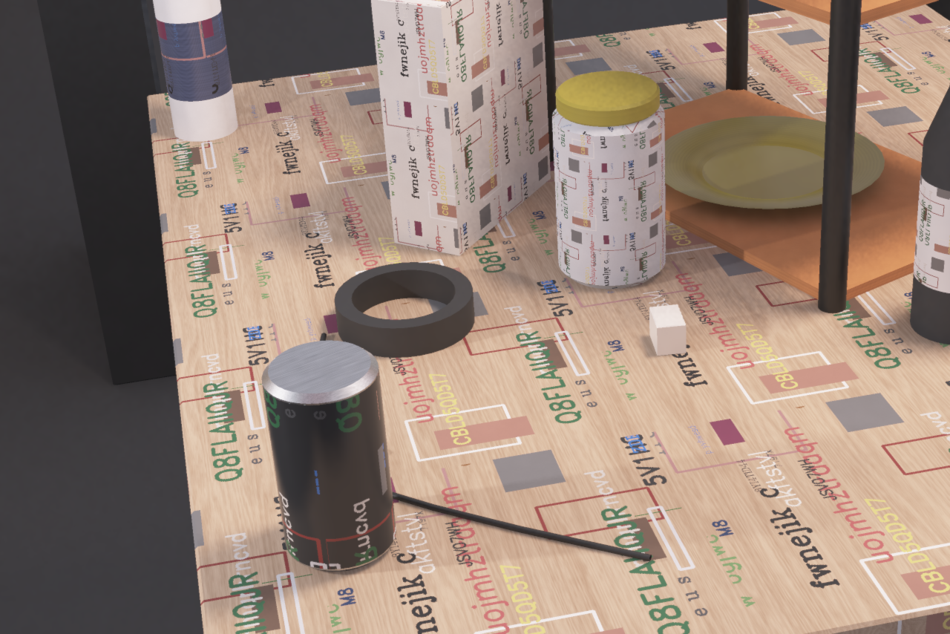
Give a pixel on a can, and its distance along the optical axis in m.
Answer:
[330,454], 0.921 m

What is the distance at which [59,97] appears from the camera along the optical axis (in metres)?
2.656

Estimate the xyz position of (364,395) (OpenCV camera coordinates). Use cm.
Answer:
(-6.1, 4.3, 91.6)

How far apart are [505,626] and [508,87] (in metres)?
0.544

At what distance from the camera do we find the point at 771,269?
49.07 inches

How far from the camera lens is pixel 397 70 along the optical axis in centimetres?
125.4

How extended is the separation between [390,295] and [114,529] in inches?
56.04

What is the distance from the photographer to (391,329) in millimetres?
1165

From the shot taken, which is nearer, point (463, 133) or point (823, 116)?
point (463, 133)

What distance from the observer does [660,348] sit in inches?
45.34

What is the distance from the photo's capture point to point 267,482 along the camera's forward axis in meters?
1.050

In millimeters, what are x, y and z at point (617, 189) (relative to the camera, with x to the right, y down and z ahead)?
(103, -92, 1199)

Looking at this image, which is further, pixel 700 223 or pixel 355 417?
pixel 700 223

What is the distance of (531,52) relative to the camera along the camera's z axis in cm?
134.7

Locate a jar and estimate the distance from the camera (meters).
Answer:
[609, 179], 1.195 meters

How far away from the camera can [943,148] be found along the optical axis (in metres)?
1.084

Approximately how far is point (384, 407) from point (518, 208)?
12.40 inches

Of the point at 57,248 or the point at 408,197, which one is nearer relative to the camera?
the point at 408,197

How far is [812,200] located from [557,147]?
0.748 ft
